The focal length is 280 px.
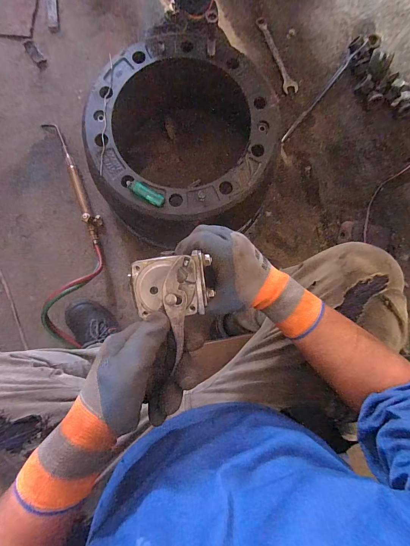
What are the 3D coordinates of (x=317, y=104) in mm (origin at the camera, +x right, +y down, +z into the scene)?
(337, -506, 831)

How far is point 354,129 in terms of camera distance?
33.03 inches

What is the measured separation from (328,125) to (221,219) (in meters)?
0.546

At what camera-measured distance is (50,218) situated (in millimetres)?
798

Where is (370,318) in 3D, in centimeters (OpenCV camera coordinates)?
(21.3, 5.8, 35.5)

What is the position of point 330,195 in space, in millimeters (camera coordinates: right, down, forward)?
(373, -229, 823)

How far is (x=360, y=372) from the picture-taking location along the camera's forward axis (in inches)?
11.75

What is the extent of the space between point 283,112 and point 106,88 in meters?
0.523

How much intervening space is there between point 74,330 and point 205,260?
0.585 meters

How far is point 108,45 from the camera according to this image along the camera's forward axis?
843mm

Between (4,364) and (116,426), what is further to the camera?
(4,364)

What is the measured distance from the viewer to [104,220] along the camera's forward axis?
79.3cm

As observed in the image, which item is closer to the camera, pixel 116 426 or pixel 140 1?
pixel 116 426

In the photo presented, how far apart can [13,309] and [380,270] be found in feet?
2.881

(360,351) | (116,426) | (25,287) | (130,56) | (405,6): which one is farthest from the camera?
(405,6)

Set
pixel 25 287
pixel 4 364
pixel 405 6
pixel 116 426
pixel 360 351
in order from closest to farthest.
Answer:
1. pixel 116 426
2. pixel 360 351
3. pixel 4 364
4. pixel 25 287
5. pixel 405 6

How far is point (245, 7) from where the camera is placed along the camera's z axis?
2.820ft

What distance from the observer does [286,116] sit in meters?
0.831

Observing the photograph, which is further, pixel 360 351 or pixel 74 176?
pixel 74 176

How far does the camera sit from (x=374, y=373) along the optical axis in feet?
0.970

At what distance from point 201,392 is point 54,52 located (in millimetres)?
1052

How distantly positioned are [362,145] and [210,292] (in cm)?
82.2

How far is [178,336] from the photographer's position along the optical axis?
268 mm
